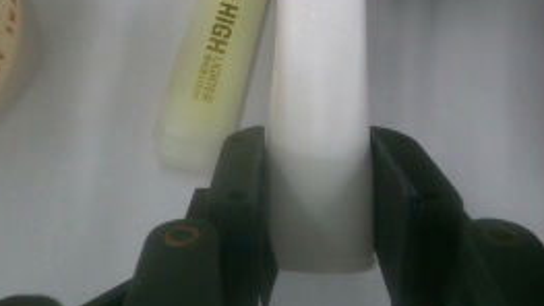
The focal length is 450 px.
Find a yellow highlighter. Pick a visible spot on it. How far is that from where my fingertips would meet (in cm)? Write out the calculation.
Where the fingertips would meet: at (311, 166), depth ~ 11.4 cm
Yellow highlighter: at (222, 44), depth ~ 15.1 cm
Forward = object depth - fingertip depth = 15.1 - 11.4 = 3.7 cm
Right of the fingertips ~ -2.7 cm
Down from the fingertips ~ -3.9 cm
Distance = sqrt(forward**2 + right**2 + down**2) = sqrt(3.7**2 + (-2.7)**2 + (-3.9)**2) = 6.0 cm
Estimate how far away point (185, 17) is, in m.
0.17
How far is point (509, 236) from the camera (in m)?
0.07
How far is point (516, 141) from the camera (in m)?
0.18
